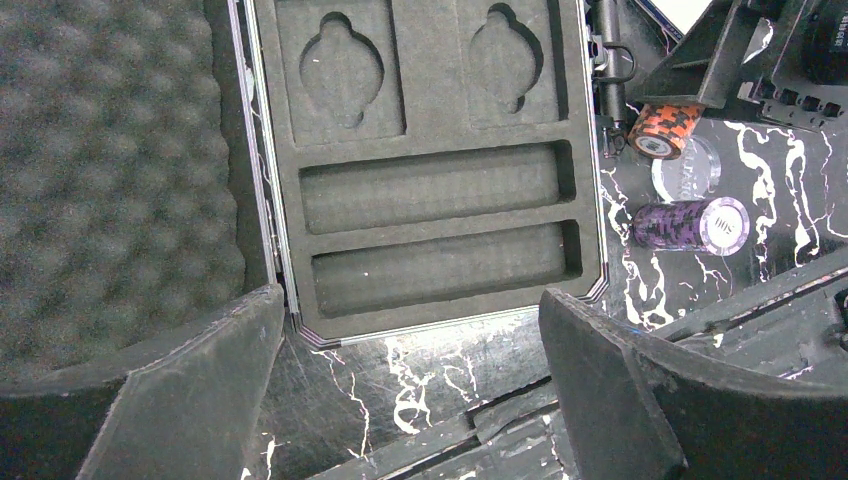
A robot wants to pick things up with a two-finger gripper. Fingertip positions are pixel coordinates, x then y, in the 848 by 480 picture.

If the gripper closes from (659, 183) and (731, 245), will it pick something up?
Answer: Yes

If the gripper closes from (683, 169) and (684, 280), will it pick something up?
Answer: Yes

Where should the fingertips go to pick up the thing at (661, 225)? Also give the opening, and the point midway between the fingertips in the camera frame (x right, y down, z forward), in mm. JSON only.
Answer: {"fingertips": [[686, 265], [692, 183]], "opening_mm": 61, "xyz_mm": [202, -15, 317]}

